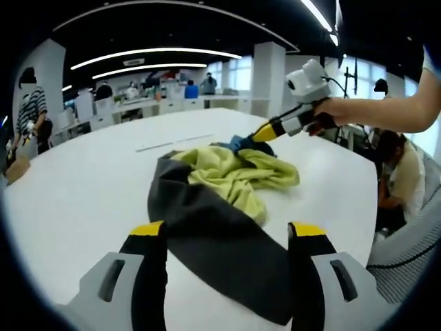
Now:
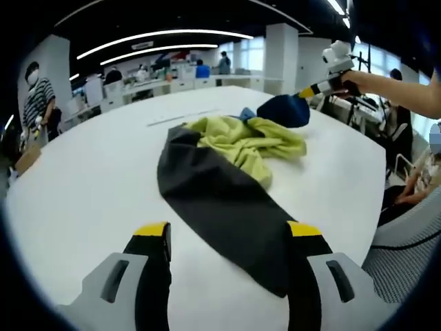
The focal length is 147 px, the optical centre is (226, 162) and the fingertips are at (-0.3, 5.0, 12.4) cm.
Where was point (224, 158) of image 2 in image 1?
[217, 195]
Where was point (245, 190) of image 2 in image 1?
[240, 228]
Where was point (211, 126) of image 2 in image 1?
[201, 158]
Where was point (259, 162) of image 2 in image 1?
[252, 197]
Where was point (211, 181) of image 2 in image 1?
[205, 220]
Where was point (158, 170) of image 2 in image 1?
[148, 202]
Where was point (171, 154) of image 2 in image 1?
[161, 188]
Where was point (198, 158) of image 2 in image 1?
[191, 196]
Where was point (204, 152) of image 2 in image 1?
[196, 190]
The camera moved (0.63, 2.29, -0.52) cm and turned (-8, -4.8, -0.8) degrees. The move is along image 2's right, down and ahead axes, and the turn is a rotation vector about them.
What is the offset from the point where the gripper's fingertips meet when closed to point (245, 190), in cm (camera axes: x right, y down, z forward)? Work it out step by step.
In image 1: (240, 228)
Lens distortion: too large to triangulate
Depth ≈ 18.3 cm
Right of the camera ≈ 2.5 cm
Down from the camera ≈ 3.6 cm
From the fingertips = (right, down, depth) - fingertips = (2.5, 3.6, 18.3) - (-0.3, 5.0, 12.4) = (2.8, -1.4, 5.9) cm
Would the fingertips close on that exact spot? no
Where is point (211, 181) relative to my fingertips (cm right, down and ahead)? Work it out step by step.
In image 1: (205, 220)
Lens distortion: too large to triangulate
Depth ≈ 18.5 cm
Right of the camera = (x - centre x) * depth / focal length = (211 - 226) * 18.5 / 147 = -1.9 cm
Down from the camera = (y - centre y) * depth / focal length = (181 - 162) * 18.5 / 147 = 2.4 cm
From the fingertips = (right, down, depth) - fingertips = (-1.9, 2.4, 18.5) - (-0.3, 5.0, 12.4) = (-1.6, -2.6, 6.1) cm
Would the fingertips close on that exact spot? no
